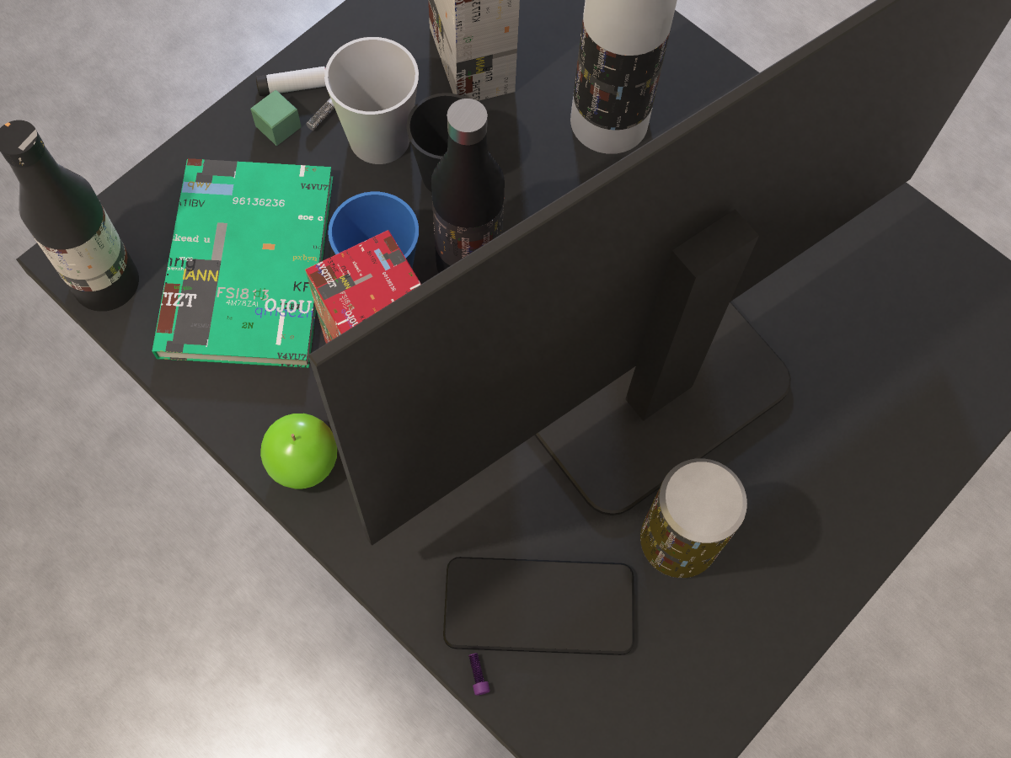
### Work out how far the marker at column 291, row 81 is from the camera's viewpoint.
45.8 inches

### From the marker at column 291, row 81, how far is the cup at column 373, row 88?
3.4 inches

### I need to know if the cup at column 373, row 88 is closer than 21 inches to the camera. True or false?
false

### So how far away from us is the book at column 243, row 264 in this picture?
42.7 inches

### How far back from the lens is the block at column 275, row 117?
44.5 inches

### Is the spot at column 660, row 414 out past 90 inches from the camera? True or false?
false

